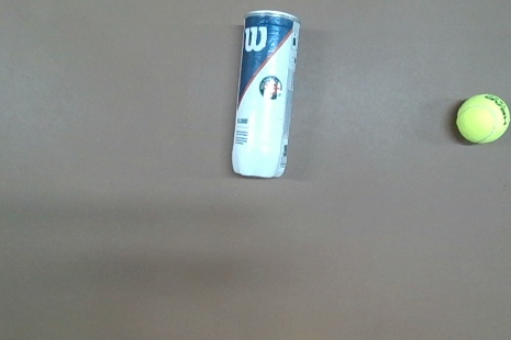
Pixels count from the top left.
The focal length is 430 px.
**Question:** Ignore everything else; how wide is the can in millimetres? Just the number.
**Answer:** 70

**Question:** Quick question, how long is the can in millimetres? Just the number.
**Answer:** 207

**Question:** What's the camera depth reading for the can in millimetres? Just the number.
**Answer:** 528

**Question:** How far apart are the ball seen at (485, 113) and the can seen at (271, 32) in real space, point to point in millimetres? Just the number.
**Answer:** 303

